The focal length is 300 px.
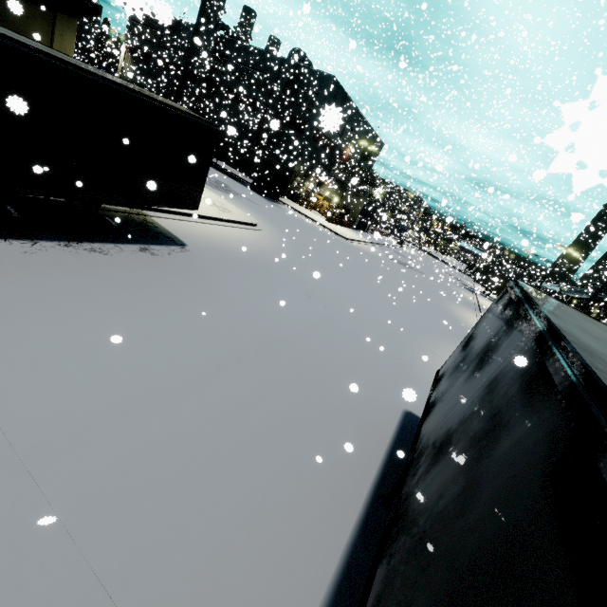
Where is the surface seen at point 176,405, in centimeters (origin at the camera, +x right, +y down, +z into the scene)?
(-213, 172, 511)

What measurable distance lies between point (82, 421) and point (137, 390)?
0.90 meters

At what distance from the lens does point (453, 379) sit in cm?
538

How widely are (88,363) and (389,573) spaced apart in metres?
5.11

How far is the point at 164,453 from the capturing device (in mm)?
4312

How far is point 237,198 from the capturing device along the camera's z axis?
25.4m

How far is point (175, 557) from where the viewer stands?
3.38 m

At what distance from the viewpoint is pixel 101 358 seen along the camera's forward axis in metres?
5.23

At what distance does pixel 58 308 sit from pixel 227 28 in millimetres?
52585

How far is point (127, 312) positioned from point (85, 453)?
3399mm

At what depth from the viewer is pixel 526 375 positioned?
2.76 metres

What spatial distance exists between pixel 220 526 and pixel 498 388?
3.70m

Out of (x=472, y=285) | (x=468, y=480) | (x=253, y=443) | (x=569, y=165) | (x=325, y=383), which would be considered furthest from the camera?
(x=472, y=285)

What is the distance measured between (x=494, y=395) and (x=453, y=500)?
121cm

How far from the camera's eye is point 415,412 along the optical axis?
843 cm

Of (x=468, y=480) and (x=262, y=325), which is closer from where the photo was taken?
(x=468, y=480)

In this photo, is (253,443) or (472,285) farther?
(472,285)

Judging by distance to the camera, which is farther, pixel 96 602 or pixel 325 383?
pixel 325 383

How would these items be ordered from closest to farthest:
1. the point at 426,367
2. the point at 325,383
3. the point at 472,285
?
the point at 325,383 → the point at 426,367 → the point at 472,285

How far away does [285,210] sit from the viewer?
32469mm

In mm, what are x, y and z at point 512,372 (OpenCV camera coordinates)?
(2145, 705, 3113)

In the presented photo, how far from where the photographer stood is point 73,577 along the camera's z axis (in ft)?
9.55

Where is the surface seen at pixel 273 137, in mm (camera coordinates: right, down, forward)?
(-4008, -22332, 40719)
